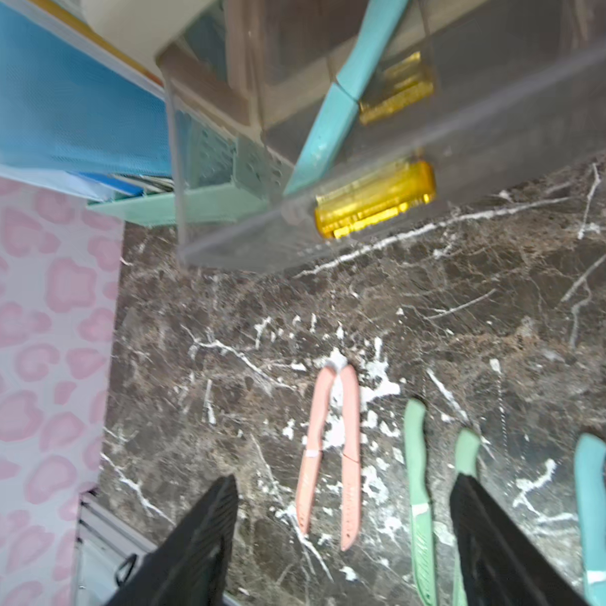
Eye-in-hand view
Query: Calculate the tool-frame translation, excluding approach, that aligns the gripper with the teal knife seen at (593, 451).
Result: 18.2 centimeters right; 11.2 centimeters down.
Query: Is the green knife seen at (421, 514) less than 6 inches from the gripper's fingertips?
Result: No.
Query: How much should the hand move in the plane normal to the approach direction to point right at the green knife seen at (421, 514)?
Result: 7.0 centimeters right; 20.6 centimeters down.
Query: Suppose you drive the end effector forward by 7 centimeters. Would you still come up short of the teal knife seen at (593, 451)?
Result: Yes.
